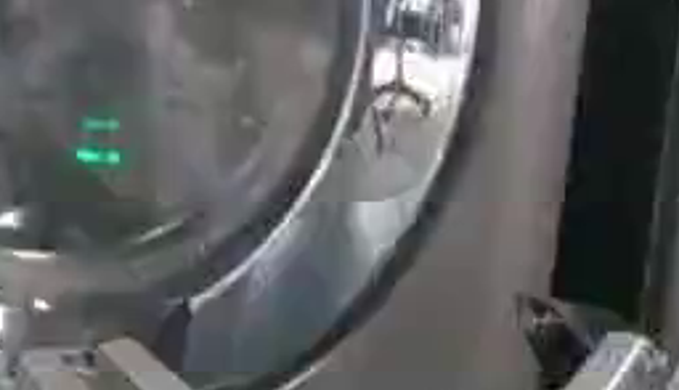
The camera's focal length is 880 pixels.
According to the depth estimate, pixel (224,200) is 0.608 m from the camera.
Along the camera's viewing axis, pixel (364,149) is 0.568 m out.
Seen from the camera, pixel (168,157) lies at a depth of 0.607 m.
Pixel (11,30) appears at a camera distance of 0.587 m.
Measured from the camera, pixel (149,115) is 0.600 m away.
